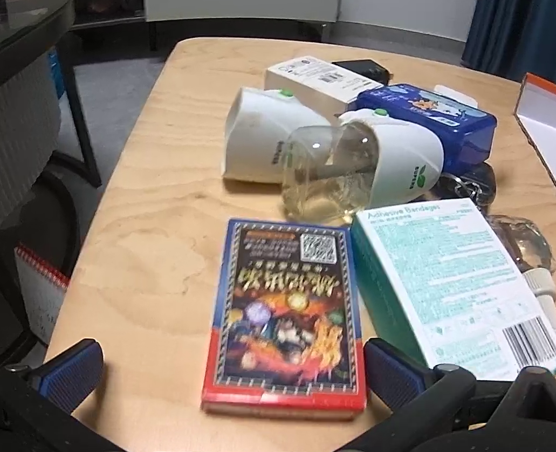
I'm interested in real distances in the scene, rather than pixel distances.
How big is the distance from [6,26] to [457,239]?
44.3 centimetres

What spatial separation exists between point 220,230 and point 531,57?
5.052ft

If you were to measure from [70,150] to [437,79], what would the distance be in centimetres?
80.9

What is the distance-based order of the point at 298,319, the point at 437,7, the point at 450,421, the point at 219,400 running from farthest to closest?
1. the point at 437,7
2. the point at 298,319
3. the point at 219,400
4. the point at 450,421

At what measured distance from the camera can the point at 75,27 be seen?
1.112 m

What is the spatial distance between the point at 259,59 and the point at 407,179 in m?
0.249

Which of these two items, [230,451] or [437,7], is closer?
[230,451]

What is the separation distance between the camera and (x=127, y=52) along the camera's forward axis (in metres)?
1.330

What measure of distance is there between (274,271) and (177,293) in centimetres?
4.5

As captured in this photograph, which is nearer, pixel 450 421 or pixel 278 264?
pixel 450 421

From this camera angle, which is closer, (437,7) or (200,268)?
(200,268)

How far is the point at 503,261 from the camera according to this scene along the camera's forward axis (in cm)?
15.8

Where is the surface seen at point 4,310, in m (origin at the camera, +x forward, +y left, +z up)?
(0.490, 0.407, -0.123)

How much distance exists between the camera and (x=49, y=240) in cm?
64.4

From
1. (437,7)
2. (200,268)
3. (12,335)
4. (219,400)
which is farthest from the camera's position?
(437,7)

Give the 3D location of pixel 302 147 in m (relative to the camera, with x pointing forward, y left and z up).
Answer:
(0.188, -0.012, 0.037)

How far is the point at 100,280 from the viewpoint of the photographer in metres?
0.170

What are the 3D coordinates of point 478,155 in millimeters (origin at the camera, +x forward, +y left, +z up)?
(232, -129, 46)

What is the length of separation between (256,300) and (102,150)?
34.82 inches

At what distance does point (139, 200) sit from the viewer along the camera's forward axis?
0.211 meters

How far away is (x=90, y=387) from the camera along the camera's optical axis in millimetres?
120

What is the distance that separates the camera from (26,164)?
41.3 centimetres

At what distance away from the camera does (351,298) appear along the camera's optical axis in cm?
15.3
